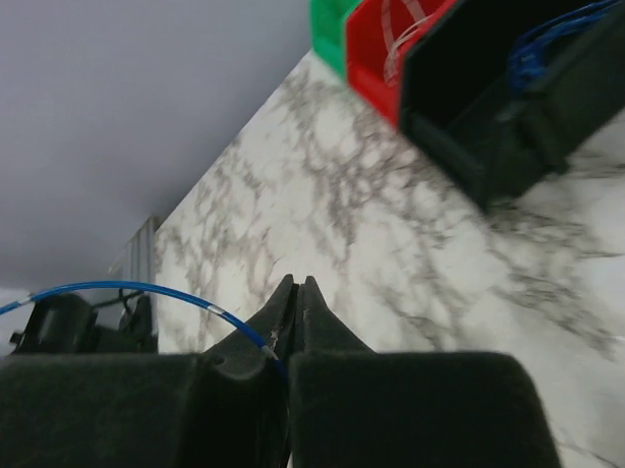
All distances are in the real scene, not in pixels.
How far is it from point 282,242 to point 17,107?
46.3cm

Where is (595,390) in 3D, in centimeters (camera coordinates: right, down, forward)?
(14.4, 7.9, 19.8)

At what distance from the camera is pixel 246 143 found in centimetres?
60.6

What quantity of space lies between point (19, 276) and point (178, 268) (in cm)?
37.7

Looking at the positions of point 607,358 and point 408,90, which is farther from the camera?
point 408,90

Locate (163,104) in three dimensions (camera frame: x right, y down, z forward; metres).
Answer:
(-0.237, -0.207, 0.634)

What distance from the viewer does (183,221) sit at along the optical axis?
2.093 ft

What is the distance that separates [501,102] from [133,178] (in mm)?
595

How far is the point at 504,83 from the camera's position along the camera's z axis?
0.32 metres

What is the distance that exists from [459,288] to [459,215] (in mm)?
58

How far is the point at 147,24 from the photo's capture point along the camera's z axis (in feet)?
1.85

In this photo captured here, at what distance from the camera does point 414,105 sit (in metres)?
0.32

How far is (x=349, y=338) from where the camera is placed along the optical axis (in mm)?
88

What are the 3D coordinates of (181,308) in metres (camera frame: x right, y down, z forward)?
(-0.170, 0.097, 0.520)

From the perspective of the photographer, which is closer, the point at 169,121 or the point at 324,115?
the point at 324,115

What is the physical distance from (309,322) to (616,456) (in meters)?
0.18

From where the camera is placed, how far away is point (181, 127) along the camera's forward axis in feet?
2.18

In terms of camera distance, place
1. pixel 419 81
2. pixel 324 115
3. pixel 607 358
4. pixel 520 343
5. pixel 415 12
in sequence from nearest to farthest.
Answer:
pixel 607 358
pixel 520 343
pixel 419 81
pixel 415 12
pixel 324 115

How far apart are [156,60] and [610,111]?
578 millimetres

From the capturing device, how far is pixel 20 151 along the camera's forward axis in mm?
612

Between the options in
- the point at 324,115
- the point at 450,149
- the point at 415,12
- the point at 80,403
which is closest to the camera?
the point at 80,403

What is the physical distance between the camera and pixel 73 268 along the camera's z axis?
0.76 meters
